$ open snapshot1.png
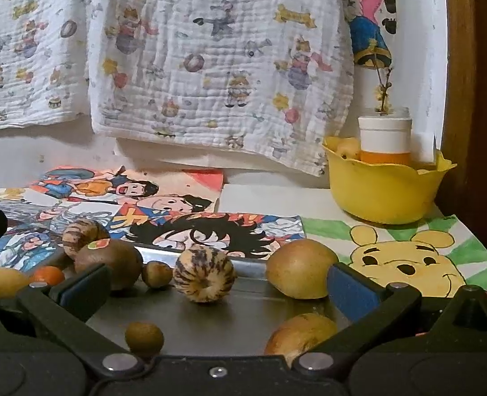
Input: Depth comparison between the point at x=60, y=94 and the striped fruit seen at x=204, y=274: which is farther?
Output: The farther one is the point at x=60, y=94.
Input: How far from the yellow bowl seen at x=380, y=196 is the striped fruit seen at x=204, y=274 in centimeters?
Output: About 27.4 cm apart.
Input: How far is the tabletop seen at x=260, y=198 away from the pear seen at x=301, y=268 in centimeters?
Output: I'd say 29.1 cm.
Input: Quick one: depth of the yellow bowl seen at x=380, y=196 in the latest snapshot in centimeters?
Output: 42.6 cm.
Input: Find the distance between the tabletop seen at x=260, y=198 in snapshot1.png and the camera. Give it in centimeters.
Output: Approximately 56.5 cm.
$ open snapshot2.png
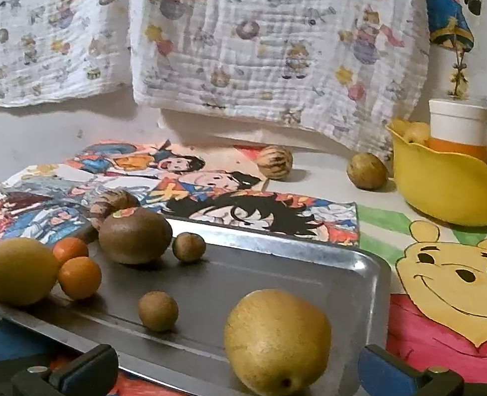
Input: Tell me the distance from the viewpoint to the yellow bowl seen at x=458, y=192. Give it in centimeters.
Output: I'd say 38.2 cm.
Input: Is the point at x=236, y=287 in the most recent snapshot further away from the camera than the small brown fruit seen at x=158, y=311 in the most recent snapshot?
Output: Yes
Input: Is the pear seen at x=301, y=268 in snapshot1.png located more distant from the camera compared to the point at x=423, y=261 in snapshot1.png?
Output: No
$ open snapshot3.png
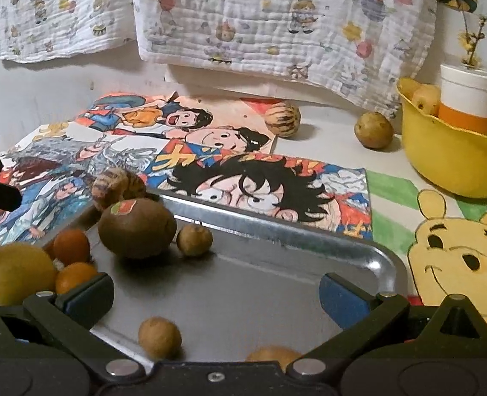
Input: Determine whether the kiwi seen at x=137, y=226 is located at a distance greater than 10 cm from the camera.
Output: Yes
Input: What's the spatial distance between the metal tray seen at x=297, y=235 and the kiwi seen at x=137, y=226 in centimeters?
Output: roughly 13.4 cm
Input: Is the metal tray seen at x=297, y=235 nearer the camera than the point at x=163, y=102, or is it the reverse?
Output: The metal tray seen at x=297, y=235 is closest.
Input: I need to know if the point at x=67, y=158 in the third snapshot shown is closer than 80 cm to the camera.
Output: Yes
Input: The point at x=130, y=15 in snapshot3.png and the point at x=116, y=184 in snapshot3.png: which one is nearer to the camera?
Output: It looks like the point at x=116, y=184 in snapshot3.png is nearer.
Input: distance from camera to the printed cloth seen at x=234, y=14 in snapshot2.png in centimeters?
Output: Around 54.2 cm.
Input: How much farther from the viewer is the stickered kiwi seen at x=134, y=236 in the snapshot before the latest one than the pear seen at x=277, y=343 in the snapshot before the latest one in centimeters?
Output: Approximately 14.3 cm.
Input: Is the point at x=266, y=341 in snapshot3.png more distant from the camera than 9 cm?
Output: Yes
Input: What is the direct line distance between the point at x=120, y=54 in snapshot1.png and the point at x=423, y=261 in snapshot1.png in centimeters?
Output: Roughly 55.9 cm in a straight line.
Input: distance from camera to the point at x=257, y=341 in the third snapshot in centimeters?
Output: 19.9 cm, roughly.
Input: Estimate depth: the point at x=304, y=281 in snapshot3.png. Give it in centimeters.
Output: About 24.0 cm.
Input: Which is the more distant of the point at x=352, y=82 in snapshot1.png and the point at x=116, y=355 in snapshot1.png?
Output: That would be the point at x=352, y=82 in snapshot1.png.
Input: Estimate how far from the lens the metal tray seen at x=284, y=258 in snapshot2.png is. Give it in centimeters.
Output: That's 33.4 cm.
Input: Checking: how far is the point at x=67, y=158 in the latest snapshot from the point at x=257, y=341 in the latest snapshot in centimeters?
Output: Around 35.6 cm, point to point.
